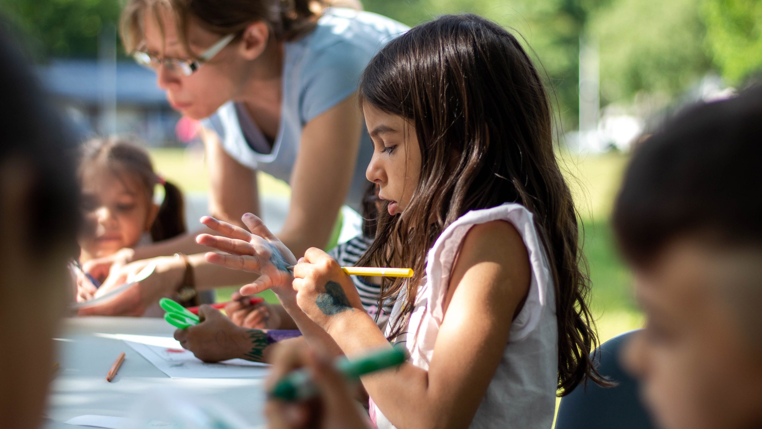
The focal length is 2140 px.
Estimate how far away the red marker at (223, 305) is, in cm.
245.5
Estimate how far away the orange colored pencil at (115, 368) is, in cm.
227.3
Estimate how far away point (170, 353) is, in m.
2.322
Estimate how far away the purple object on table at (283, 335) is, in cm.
234.7
